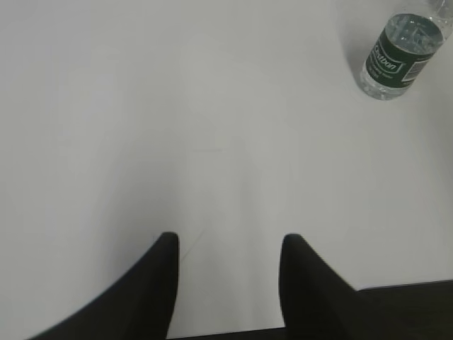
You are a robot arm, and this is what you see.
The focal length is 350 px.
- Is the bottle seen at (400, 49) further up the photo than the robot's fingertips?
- yes
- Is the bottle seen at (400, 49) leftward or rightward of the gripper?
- right
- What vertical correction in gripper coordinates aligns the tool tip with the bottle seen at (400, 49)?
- up by 47mm
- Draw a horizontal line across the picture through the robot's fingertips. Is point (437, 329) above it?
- no
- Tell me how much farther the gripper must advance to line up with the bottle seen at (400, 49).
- 291mm
